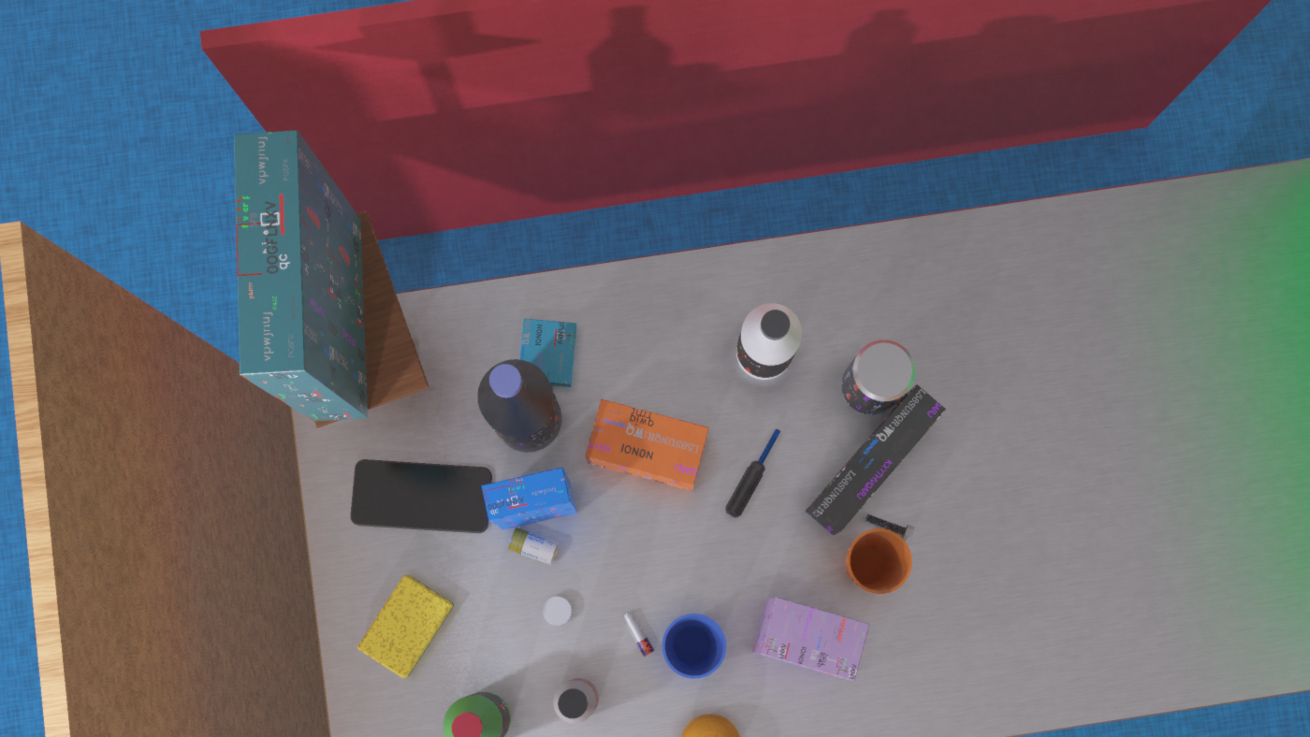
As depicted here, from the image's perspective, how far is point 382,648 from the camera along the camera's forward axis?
1.84 metres

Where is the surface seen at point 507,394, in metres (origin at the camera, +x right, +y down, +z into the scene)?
(-0.139, 0.024, 1.612)

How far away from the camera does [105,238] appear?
267.6 cm

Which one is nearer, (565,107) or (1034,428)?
(1034,428)

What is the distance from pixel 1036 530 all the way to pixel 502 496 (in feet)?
1.98

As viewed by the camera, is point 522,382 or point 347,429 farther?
point 347,429

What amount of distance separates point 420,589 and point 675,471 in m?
0.31

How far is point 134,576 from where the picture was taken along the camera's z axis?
165.4cm

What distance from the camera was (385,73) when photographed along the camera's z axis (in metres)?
1.93

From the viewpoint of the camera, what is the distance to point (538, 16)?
1.83 meters

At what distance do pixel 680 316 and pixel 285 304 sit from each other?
25.52 inches

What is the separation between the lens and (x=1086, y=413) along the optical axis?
1913 millimetres

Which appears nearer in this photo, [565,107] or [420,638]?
[420,638]

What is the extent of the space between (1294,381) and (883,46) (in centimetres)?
63.0

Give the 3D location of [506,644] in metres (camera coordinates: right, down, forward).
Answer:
(-0.163, 0.304, 1.874)

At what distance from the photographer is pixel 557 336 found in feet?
6.25

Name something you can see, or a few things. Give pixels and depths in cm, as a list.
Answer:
- screwdriver (749, 482): 188.3 cm
- box (550, 348): 190.4 cm

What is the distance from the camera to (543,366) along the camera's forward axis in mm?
1901
